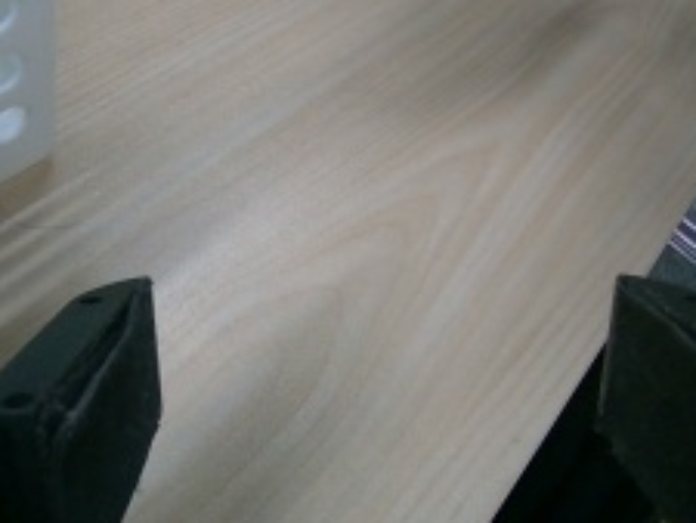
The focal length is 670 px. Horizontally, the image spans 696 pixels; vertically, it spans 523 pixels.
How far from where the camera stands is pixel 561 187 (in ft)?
0.715

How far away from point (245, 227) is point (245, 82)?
5.1 cm

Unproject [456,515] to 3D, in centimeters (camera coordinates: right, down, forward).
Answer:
(2.4, 5.6, 14.9)

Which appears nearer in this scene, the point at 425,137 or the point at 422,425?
the point at 422,425

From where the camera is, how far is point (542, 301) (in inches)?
7.49

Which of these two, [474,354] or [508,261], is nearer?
[474,354]

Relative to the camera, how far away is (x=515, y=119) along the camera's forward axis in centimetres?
22.8

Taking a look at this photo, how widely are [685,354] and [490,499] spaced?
0.094 m

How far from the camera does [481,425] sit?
0.534 ft

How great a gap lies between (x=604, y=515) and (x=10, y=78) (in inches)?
9.51

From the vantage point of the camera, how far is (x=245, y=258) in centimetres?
16.5

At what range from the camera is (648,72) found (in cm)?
26.8

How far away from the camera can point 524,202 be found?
8.21 inches

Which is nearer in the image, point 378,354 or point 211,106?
point 378,354

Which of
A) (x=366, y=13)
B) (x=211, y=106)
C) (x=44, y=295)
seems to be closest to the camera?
(x=44, y=295)

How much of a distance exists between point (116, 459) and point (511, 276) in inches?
5.43

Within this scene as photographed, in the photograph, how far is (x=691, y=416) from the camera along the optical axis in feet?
0.229

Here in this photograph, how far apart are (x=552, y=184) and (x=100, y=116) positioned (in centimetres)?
13.8

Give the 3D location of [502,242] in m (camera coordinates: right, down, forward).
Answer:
(0.045, -0.005, 0.196)

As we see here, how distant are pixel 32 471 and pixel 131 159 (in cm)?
12.1

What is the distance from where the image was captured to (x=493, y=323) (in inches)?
7.09

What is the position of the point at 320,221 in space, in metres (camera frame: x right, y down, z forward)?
(-0.007, -0.011, 0.178)

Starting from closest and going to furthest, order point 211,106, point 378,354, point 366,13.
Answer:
point 378,354
point 211,106
point 366,13
